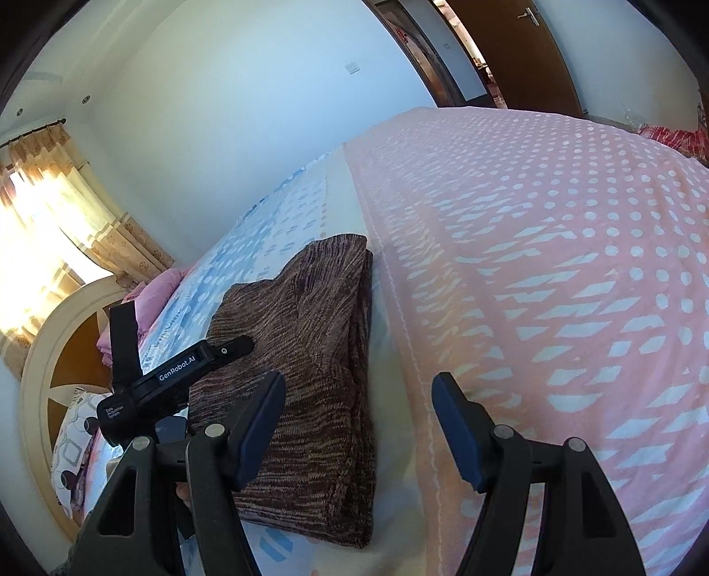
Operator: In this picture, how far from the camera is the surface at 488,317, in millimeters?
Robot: Around 141 mm.
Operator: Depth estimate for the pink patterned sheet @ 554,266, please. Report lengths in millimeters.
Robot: Around 132 mm.
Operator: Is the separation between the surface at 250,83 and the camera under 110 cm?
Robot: No.
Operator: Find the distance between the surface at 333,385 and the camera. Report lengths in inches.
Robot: Around 6.1 in.
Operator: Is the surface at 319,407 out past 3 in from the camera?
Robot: Yes.
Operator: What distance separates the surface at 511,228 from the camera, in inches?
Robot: Around 6.9 in.
